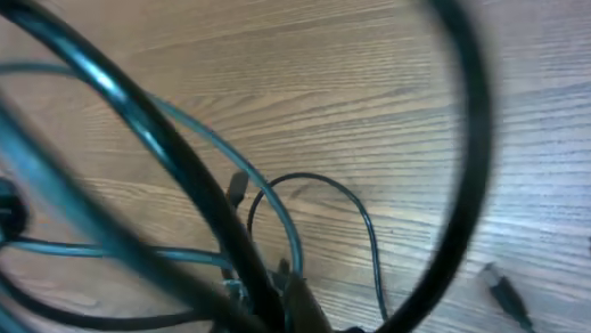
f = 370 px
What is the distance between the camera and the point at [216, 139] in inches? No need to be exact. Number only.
18
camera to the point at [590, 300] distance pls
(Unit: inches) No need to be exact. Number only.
11
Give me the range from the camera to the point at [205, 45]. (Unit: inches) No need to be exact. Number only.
20
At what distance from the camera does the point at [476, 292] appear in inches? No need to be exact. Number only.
12
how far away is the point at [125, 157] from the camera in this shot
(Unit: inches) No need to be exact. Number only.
21
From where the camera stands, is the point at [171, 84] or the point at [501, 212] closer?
point at [501, 212]
